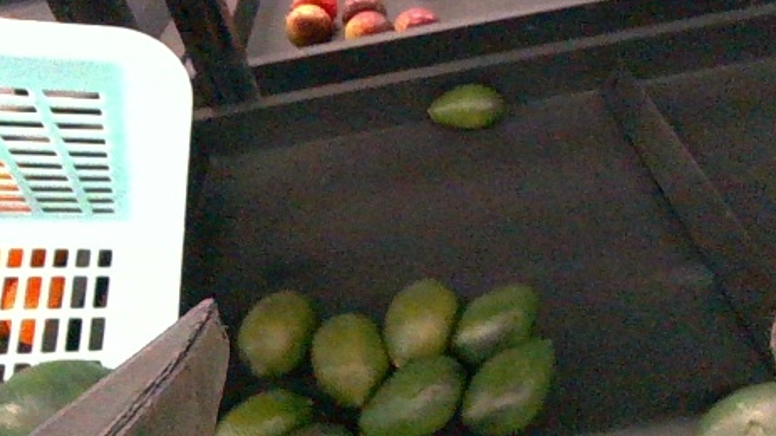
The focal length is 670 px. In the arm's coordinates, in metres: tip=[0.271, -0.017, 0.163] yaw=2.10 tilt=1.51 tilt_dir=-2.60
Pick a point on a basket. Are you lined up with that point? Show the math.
Basket: pixel (42, 133)
Where the gripper would land if it went straight down: below the picture
Error right in the picture ≈ -0.241 m
Error up in the picture ≈ 0.243 m
Picture right, in the arm's axes = (cos(yaw), sin(yaw)) = (cos(2.10), sin(2.10)) = (-0.505, 0.863)
Picture up, in the arm's axes = (-sin(yaw), cos(yaw)) = (-0.863, -0.505)
Move = error right × picture right + error up × picture up = -0.241 × (-0.505, 0.863) + 0.243 × (-0.863, -0.505) = (-0.088, -0.331) m
Target = tip + move = (0.271, -0.017) + (-0.088, -0.331) = (0.183, -0.348) m
Distance to move = √((-0.088)² + (-0.331)²) = 0.342 m
Lined up (within 0.02 m)? 0.342 ≥ 0.02, so no
